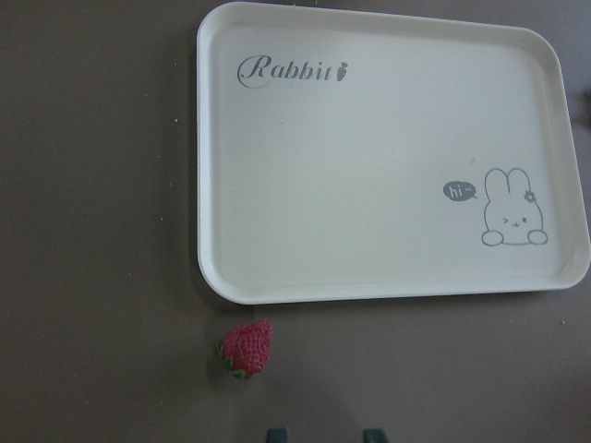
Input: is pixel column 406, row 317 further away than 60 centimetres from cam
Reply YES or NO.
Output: NO.
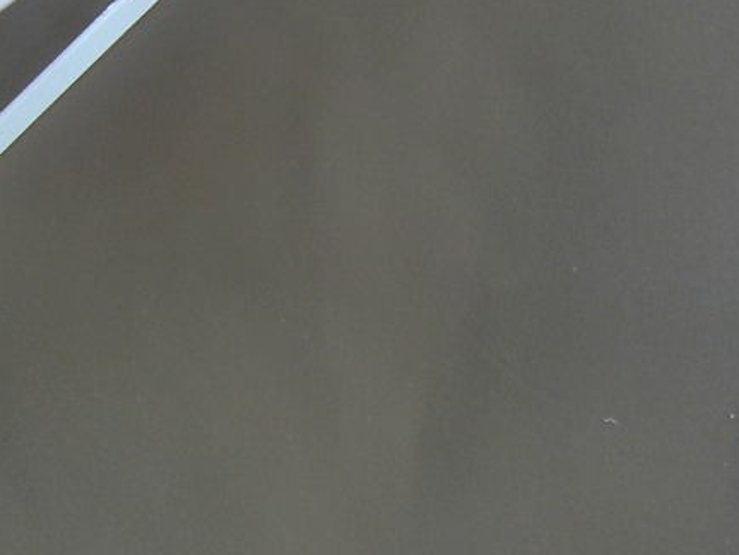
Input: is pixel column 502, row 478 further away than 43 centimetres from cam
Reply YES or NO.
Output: NO.
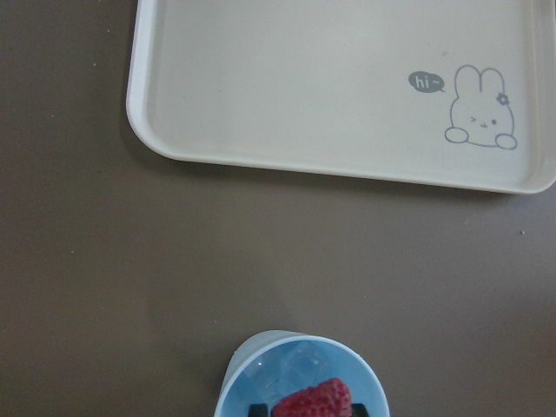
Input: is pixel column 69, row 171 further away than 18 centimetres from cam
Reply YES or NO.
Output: YES.
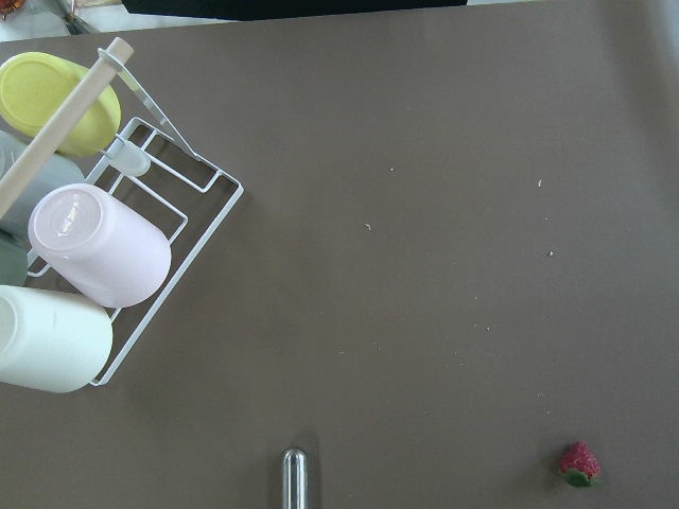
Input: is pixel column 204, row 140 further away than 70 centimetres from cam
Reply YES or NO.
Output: NO.
